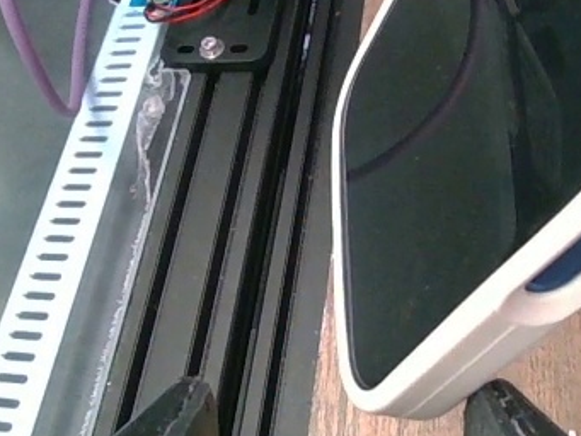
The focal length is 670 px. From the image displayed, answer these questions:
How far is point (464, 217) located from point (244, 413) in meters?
0.262

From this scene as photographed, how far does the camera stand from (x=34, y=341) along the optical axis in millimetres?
355

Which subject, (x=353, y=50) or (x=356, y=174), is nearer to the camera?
(x=356, y=174)

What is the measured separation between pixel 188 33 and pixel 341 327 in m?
0.348

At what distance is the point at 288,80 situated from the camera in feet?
1.318

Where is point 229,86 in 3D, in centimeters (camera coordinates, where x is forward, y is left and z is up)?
(40.5, 3.7, 8.1)

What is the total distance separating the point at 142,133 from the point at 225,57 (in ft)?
0.224

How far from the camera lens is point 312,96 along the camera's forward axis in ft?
1.296

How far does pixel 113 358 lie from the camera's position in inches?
13.40

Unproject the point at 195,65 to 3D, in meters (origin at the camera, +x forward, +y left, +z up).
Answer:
(0.408, 0.058, 0.094)

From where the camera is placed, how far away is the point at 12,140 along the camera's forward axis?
423mm

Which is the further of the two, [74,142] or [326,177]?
[74,142]

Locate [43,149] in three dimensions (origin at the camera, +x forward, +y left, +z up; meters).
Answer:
(0.415, 0.151, 0.043)

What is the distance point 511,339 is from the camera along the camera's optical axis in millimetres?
73

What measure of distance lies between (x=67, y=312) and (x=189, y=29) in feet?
0.612

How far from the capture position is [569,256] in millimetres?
64

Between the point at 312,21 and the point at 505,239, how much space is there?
374mm

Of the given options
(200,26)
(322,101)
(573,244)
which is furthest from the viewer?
(200,26)

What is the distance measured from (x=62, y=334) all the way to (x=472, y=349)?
1.028ft

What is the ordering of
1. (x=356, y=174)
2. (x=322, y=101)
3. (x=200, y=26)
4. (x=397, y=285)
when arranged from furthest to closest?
(x=200, y=26), (x=322, y=101), (x=356, y=174), (x=397, y=285)

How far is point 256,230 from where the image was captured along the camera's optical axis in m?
0.361

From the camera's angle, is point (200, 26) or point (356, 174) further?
point (200, 26)

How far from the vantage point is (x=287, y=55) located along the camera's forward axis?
40.5 cm
